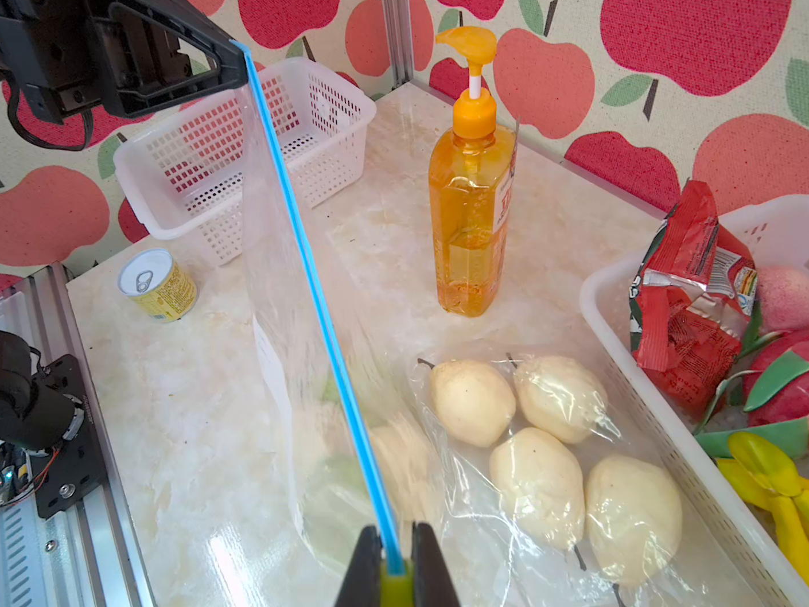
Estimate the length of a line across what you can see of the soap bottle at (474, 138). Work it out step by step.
Actual size: about 26.4 cm
Opposite edges: (463, 316), (481, 28)
Size in pixels = sqrt((481 - 463)^2 + (316 - 28)^2) = 289 px
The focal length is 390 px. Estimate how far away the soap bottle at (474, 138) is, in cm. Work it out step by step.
Distance from the camera = focal length * actual size / size in pixels = 390 * 26.4 / 289 = 35.6 cm
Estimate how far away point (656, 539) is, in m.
0.28
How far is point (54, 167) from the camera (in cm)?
56.7
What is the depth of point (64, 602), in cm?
37.3
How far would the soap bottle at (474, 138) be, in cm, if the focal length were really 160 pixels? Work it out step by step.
Distance from the camera = focal length * actual size / size in pixels = 160 * 26.4 / 289 = 14.6 cm
